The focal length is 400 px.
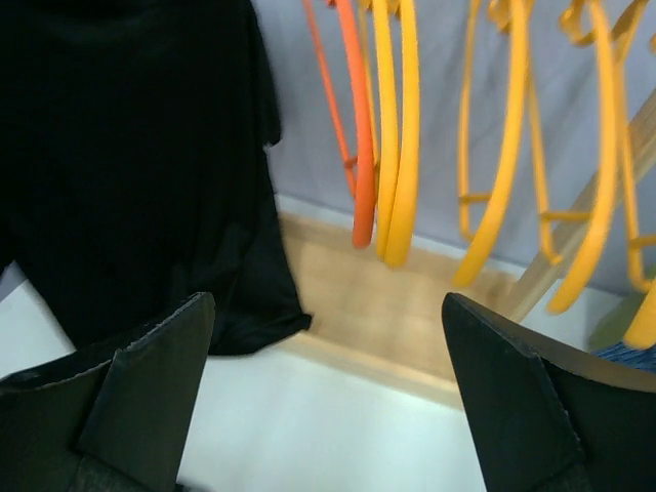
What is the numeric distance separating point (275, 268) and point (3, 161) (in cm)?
39.1

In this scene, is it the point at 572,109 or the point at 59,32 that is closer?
the point at 59,32

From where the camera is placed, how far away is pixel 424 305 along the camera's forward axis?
2.243ft

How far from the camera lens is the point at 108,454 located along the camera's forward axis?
0.262ft

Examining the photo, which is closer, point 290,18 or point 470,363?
point 470,363

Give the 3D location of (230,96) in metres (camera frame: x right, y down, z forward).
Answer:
(-0.137, -0.206, 0.535)

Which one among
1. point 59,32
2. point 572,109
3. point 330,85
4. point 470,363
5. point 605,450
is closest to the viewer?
point 605,450

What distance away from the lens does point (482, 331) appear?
11.3cm

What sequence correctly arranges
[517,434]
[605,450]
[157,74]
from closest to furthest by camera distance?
[605,450], [517,434], [157,74]

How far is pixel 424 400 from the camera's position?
0.585 m

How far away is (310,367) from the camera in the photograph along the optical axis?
0.609 metres

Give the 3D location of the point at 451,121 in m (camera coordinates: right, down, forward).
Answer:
(0.177, -0.192, 0.595)

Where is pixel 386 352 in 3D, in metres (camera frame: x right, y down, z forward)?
(0.086, 0.159, 0.627)

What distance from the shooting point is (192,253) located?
2.035 ft

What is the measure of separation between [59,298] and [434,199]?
0.579m

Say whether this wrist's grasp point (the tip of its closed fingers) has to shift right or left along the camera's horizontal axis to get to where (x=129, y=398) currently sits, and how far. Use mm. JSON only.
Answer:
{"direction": "left", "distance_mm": 43}

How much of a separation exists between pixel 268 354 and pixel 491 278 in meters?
0.395

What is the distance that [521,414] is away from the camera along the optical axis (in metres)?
0.090

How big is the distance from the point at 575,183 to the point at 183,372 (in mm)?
639

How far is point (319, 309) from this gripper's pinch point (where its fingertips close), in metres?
0.529

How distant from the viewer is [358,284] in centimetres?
70.6

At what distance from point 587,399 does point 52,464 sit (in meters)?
0.090

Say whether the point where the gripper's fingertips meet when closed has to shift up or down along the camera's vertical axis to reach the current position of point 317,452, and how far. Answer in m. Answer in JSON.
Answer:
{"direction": "down", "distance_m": 0.251}

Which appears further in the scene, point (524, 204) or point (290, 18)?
point (524, 204)

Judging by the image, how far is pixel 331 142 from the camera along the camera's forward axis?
2.308 feet

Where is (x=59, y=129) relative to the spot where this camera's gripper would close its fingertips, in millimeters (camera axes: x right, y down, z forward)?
(-263, -137, 237)

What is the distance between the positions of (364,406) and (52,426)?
0.554 metres
